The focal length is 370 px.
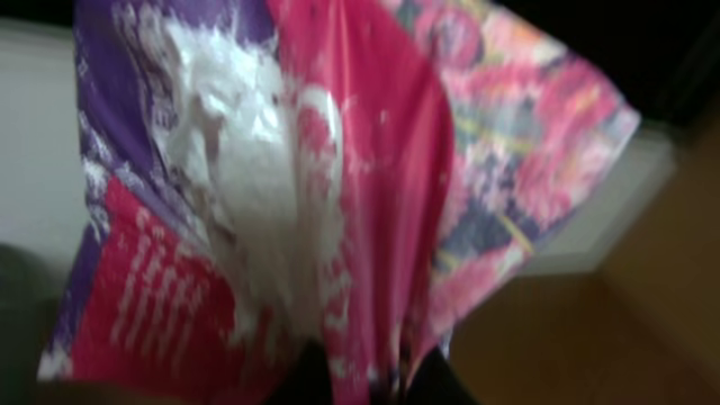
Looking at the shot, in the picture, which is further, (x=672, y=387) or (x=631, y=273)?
(x=631, y=273)

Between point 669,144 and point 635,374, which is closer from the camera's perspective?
point 635,374

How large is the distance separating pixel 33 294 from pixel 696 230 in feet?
4.107

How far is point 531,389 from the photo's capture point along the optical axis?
2.016 ft

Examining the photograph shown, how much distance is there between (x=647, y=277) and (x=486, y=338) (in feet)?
1.718

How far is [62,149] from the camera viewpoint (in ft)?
1.364

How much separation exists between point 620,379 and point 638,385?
3.5 centimetres

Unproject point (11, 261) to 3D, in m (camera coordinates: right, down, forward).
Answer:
(-0.465, 0.077, 0.478)

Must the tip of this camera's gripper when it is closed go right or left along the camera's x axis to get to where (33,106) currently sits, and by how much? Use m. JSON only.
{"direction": "left", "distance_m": 0.349}

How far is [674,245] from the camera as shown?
2.769 ft

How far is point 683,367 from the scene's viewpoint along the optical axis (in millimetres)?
755

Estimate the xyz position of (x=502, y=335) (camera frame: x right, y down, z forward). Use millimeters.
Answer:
(264, 252, 693)

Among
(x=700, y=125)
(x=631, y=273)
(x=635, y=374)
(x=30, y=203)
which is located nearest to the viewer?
(x=30, y=203)

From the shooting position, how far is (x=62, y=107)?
0.393 m

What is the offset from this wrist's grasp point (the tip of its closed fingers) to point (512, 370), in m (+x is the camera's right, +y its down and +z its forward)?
(0.262, 0.259, 0.540)

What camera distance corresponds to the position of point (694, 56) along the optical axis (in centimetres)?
70.7

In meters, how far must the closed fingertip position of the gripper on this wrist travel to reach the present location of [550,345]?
0.750

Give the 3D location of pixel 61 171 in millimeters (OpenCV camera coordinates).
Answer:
(-359, -38, 430)

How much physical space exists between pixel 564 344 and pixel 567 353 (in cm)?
2.1

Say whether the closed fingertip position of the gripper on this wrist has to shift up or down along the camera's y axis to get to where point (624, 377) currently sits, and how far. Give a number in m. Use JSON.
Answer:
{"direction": "down", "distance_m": 0.298}

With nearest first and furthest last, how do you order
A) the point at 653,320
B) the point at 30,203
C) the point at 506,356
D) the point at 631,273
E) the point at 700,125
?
the point at 30,203
the point at 506,356
the point at 700,125
the point at 653,320
the point at 631,273

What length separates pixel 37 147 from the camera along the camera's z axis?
407 millimetres

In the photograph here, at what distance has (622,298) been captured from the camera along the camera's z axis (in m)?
0.892

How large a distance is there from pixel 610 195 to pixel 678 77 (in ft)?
0.957

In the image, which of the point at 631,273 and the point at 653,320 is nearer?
the point at 653,320

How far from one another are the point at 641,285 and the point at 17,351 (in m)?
1.224

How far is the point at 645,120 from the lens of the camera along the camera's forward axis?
0.775 meters
